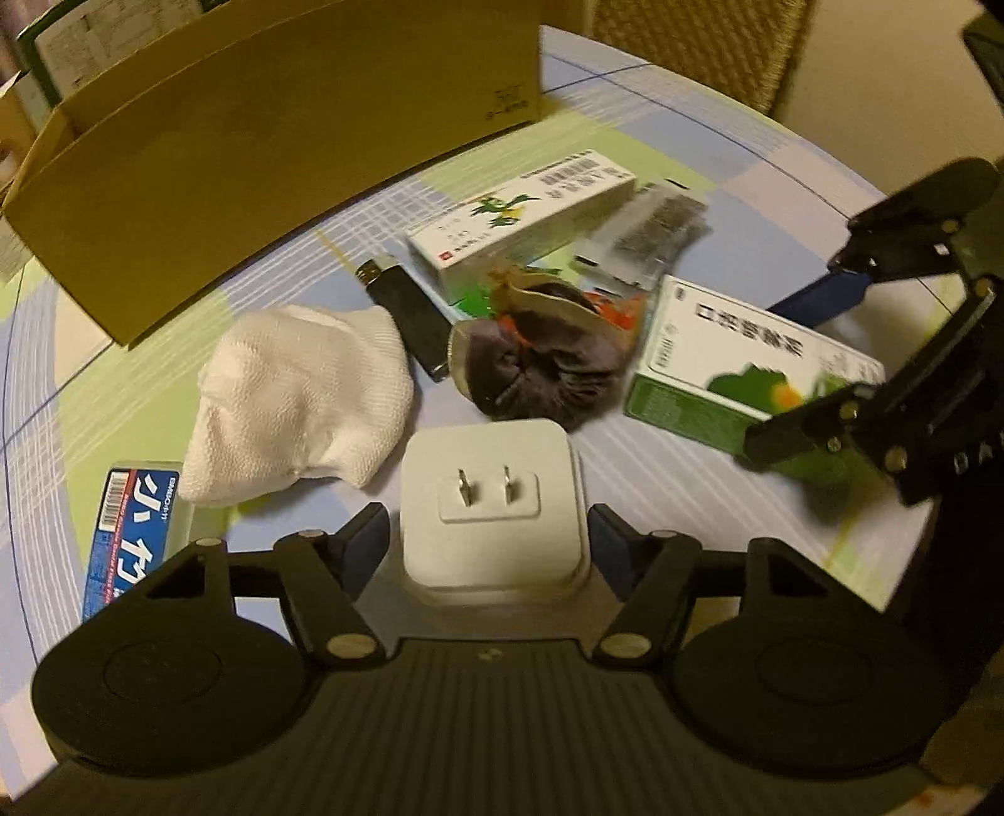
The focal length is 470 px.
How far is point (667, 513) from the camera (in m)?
0.169
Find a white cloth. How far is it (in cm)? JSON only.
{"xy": [305, 392], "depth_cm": 15.7}
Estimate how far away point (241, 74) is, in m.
0.162
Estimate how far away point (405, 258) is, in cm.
24.6
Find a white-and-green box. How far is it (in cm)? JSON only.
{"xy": [723, 364], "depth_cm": 16.3}
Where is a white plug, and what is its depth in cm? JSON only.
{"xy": [493, 514], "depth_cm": 13.7}
